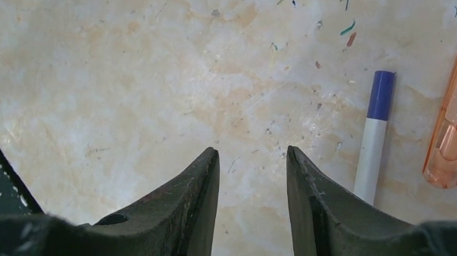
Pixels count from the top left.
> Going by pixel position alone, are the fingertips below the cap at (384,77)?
Yes.
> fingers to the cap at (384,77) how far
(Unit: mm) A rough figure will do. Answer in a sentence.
The distance separating the cap at (384,77) from the fingertips is 107 mm.
